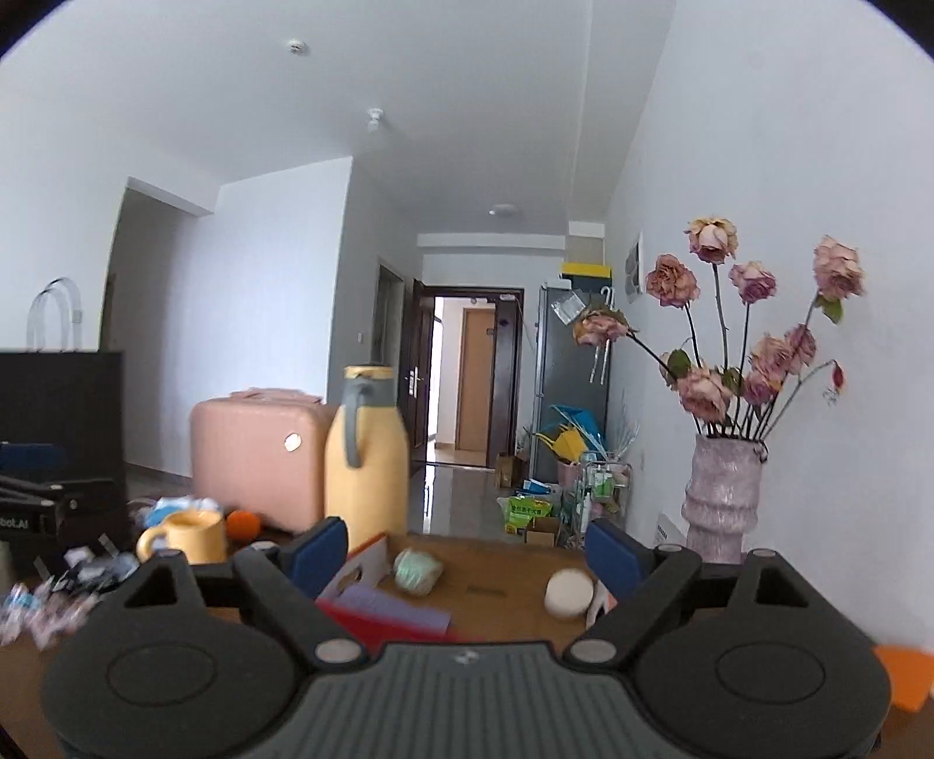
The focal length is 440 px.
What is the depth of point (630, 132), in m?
2.03
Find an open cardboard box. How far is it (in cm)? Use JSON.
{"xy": [497, 590], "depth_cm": 56.9}
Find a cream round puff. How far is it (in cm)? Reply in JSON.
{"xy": [568, 593], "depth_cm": 50.4}
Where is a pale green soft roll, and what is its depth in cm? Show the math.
Pixel: (416, 571)
Edge pixels: (394, 558), (435, 584)
Apparent size = sqrt((435 - 394)**2 + (584 - 558)**2) = 49 px
Actual size ~ 6.4 cm
Distance from the camera = focal length * actual size / apparent size = 440 * 6.4 / 49 = 57.5 cm
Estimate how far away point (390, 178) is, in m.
3.16
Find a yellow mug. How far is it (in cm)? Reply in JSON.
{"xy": [187, 535], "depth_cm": 50.3}
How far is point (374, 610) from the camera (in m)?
0.43
